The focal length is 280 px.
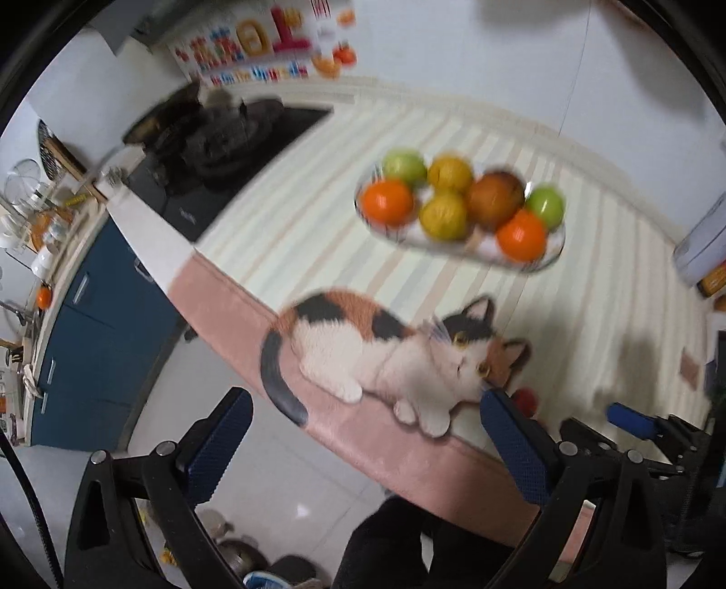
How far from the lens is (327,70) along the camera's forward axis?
1.526 ft

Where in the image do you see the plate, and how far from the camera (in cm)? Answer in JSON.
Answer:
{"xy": [551, 254], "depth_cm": 27.6}

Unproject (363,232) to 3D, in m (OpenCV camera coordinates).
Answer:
(-0.002, -0.100, 0.356)

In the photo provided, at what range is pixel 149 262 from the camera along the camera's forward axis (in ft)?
1.387

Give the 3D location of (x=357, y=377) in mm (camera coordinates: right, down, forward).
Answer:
(-8, 73, 290)

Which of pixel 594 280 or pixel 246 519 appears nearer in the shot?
pixel 594 280

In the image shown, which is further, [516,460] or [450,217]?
[450,217]

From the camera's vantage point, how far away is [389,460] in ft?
0.832

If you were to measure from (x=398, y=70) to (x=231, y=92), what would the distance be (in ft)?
2.080

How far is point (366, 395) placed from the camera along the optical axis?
28.2 cm

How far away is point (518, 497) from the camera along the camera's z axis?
212 mm

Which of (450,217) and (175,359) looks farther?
(175,359)

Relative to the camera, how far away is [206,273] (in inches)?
14.93

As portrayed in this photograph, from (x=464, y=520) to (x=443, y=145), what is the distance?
53.1cm

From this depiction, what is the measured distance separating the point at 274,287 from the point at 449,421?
0.262 m

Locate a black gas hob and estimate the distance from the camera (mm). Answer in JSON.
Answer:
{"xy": [218, 145], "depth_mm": 486}

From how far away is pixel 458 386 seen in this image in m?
0.270

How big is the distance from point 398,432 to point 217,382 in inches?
46.13

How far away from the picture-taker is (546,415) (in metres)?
0.240
